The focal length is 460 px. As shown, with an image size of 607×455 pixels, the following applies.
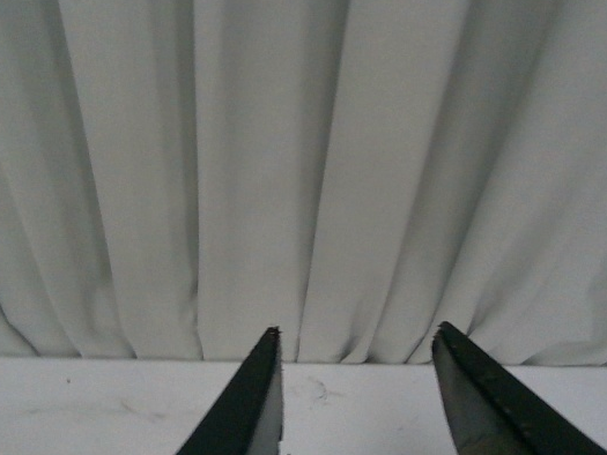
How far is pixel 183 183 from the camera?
34.2 cm

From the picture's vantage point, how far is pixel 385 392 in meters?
0.47

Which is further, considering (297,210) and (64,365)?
(64,365)

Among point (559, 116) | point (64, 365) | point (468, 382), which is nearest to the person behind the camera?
point (468, 382)

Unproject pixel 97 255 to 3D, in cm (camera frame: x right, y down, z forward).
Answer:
(-17.5, 2.4, 38.9)

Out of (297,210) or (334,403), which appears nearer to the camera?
(297,210)

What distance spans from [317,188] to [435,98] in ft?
0.36

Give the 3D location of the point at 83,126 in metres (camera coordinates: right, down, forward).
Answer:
(-0.155, -0.071, 0.322)

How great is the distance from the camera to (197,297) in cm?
41.9

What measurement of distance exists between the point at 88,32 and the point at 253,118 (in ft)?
0.36

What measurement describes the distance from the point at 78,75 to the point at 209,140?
8.9 centimetres

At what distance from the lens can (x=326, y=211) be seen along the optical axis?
0.35 m

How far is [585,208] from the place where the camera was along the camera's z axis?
35.0 cm

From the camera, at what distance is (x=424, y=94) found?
29.5 cm

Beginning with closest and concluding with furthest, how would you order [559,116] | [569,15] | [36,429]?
[569,15] < [559,116] < [36,429]

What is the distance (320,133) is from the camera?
1.088 ft

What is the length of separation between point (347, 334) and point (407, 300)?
7.0 cm

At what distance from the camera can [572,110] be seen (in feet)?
0.98

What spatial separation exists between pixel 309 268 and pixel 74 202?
0.20m

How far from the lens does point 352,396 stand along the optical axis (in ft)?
1.53

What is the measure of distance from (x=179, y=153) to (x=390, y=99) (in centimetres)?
14.9

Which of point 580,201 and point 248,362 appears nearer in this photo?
point 248,362

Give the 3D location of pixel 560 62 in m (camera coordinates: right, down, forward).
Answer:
(0.158, -0.101, 0.282)
